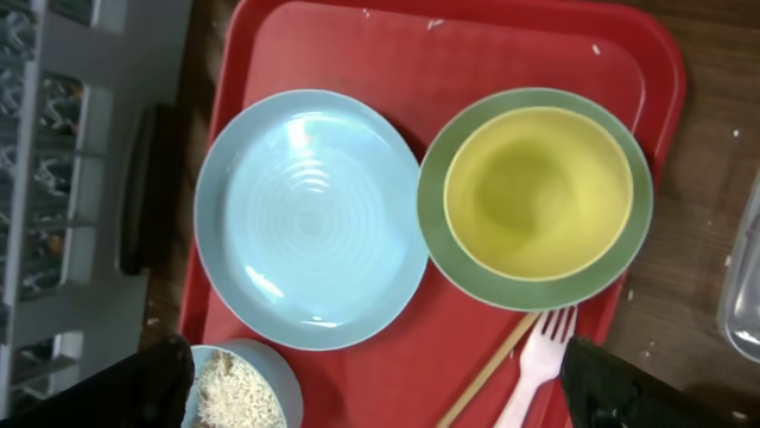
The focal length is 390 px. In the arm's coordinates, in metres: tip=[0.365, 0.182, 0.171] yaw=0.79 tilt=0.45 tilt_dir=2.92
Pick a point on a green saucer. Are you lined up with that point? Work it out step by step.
Green saucer: pixel (536, 295)
Going straight down, the gripper lands at: (433, 262)
Gap right in the image ≈ 0.057 m
Gap up in the image ≈ -0.017 m
Image right, in the arm's axes = (cos(yaw), sin(yaw)) = (cos(0.79), sin(0.79)) = (0.704, 0.710)
Image up, in the arm's axes = (-sin(yaw), cos(yaw)) = (-0.710, 0.704)
Move = gap right * image right + gap up * image up = 0.057 * (0.704, 0.710) + (-0.017) * (-0.710, 0.704) = (0.052, 0.029) m
Goal = tip + move = (0.365, 0.182) + (0.052, 0.029) = (0.417, 0.211) m
Length of the move = sqrt(0.052^2 + 0.029^2) = 0.060 m
Lined up (within 0.02 m)? 0.060 >= 0.02, so no
